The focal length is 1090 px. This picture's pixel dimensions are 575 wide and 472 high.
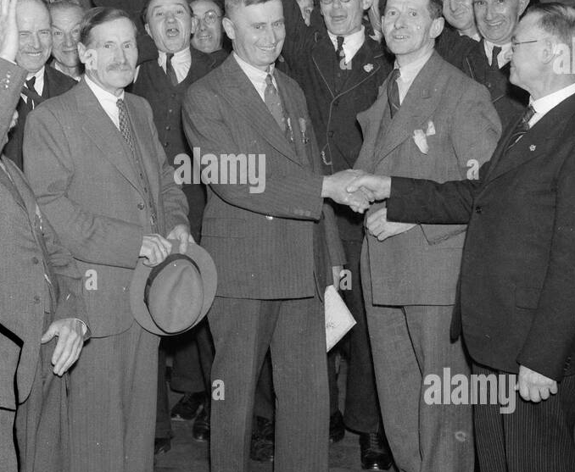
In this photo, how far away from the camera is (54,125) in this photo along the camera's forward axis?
299 cm

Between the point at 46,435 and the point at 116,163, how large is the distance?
0.77 metres

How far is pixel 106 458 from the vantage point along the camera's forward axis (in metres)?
3.05

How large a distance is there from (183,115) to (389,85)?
0.65 meters

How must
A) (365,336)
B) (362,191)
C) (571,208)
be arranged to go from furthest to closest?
(365,336), (362,191), (571,208)

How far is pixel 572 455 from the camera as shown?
2804 millimetres

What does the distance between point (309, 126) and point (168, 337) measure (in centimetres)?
121

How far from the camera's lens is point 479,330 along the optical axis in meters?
2.85

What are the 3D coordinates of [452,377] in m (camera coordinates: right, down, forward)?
(0.48, 0.42, 3.27)

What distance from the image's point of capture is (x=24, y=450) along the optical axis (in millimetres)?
2794

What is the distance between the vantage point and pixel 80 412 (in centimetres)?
303

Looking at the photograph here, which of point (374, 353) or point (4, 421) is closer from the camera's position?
point (4, 421)

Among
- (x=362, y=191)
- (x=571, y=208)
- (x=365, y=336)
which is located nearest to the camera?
(x=571, y=208)

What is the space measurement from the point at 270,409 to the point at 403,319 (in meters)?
0.87

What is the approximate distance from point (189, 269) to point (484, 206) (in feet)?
2.74

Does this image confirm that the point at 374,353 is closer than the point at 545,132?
No

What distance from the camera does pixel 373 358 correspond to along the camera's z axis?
349cm

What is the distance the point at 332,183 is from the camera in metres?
3.20

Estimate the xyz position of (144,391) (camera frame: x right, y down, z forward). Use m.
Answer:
(-0.41, 0.45, 3.14)

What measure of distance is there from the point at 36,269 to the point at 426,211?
1.10m

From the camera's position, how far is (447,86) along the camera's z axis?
129 inches

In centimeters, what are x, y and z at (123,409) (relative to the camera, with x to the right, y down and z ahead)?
(-47, 49, 309)
